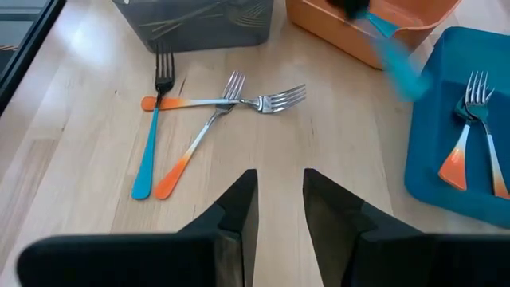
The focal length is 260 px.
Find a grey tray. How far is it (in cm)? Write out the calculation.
Position in the image: (199, 25)
Edge pixels: (131, 26), (269, 26)
Size in the image = 269 − 131 = 138 px
Real size ≈ 17.6 cm
Distance = focal length × real size / size in the image = 260 × 17.6 / 138 = 33.2 cm
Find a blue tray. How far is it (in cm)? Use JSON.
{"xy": [478, 183], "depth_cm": 26.1}
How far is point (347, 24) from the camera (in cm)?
30.3
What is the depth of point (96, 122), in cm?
31.8
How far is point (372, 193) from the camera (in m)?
0.264
